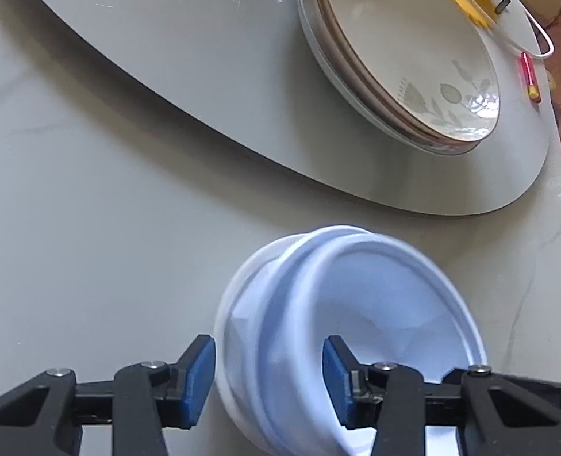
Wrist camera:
**depth from camera for the glossy grey lazy Susan at (x=168, y=11)**
approx. 246 millimeters

**Is pixel (x=426, y=44) nearer than 200 millimeters to the camera or not? Write 1 for yes and 0 for no.**
0

**What's the camera depth reading for pixel (x=199, y=283)?**
approx. 235 millimeters

**How far apart are pixel (x=345, y=49) and the glossy grey lazy Susan at (x=168, y=11) in real space, point to point?**
approx. 114 millimeters

